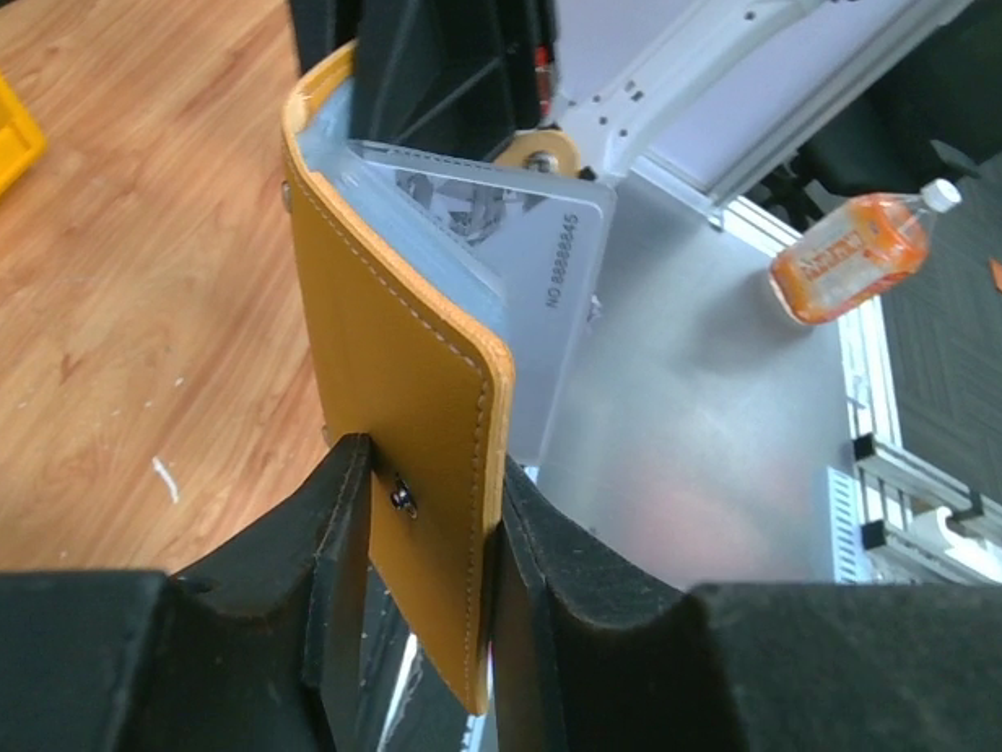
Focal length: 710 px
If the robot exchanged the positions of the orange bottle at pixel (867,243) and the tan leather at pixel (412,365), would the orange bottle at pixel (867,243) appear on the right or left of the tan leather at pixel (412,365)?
left

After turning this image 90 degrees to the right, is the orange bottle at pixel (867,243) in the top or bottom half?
bottom

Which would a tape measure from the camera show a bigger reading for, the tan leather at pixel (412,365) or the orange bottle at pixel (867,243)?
the orange bottle

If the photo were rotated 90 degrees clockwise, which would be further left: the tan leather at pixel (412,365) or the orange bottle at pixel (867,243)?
the tan leather

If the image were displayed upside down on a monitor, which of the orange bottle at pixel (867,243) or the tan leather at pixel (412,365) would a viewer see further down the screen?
the orange bottle

